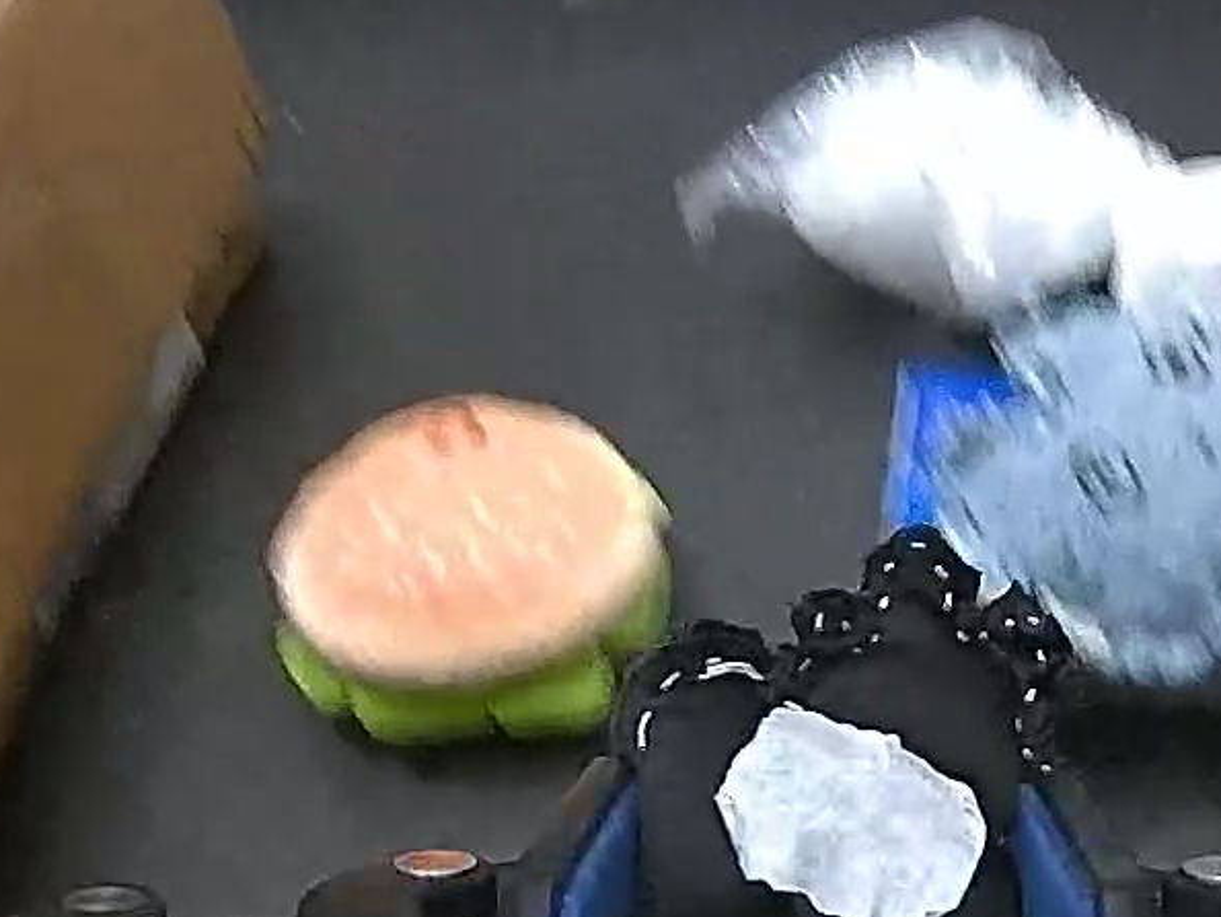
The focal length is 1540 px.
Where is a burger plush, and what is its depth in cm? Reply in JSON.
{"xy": [463, 564], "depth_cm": 22.0}
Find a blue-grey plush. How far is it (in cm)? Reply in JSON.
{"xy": [1172, 494], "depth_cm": 20.2}
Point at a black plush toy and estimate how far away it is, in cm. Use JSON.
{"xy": [841, 844], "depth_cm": 12.2}
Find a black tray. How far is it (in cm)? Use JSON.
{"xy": [463, 62], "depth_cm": 35.9}
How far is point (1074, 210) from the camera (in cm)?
26.0
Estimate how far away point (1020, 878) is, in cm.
12.0
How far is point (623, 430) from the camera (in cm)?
27.3
